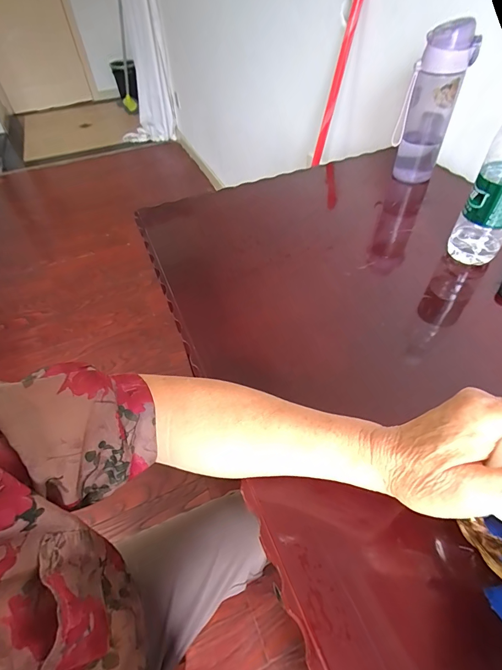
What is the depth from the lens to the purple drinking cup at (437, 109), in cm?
56.9
